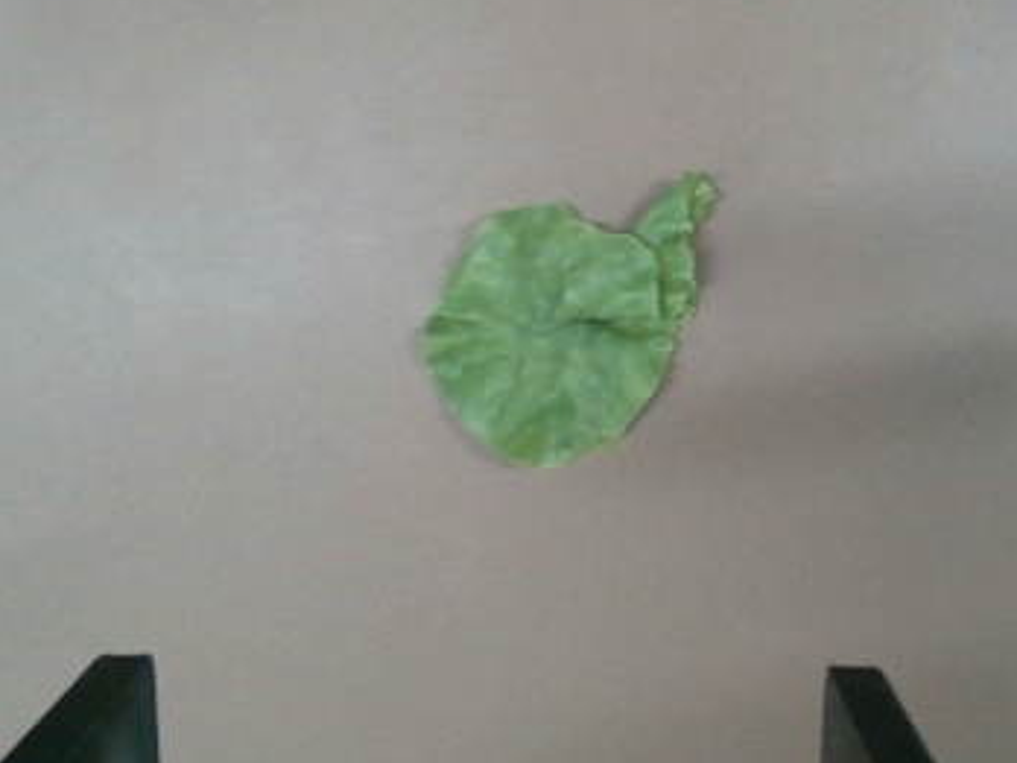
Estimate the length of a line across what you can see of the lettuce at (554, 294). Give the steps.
Physical span ≈ 10.4 cm
Endpoints: (463, 251), (677, 352)
Apparent span = √((677 - 463)² + (352 - 251)²) = 237 px
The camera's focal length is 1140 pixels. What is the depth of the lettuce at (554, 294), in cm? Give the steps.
Depth = focal length × physical span / apparent span = 1140 × 10.4 / 237 = 50.0 cm
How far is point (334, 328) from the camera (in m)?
0.505
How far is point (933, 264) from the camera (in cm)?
50.5
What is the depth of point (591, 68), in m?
0.501
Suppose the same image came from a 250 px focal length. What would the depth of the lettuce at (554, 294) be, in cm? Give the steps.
Depth = focal length × physical span / apparent span = 250 × 10.4 / 237 = 11.0 cm
